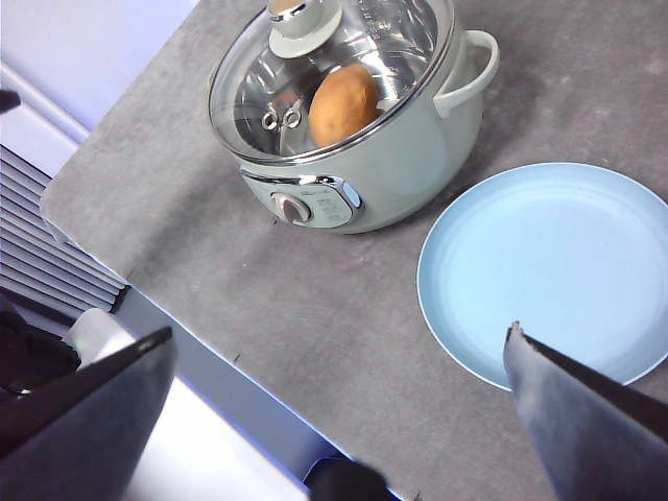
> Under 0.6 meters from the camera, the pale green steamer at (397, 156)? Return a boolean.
True
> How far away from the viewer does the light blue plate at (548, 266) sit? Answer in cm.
Roughly 38.7 centimeters.
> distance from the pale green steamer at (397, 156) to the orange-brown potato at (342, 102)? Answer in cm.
Roughly 9.1 centimeters.
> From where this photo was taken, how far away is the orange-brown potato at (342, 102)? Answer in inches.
Roughly 17.2 inches.
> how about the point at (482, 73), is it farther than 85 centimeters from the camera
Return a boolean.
False
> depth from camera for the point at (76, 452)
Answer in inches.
Roughly 3.4 inches.
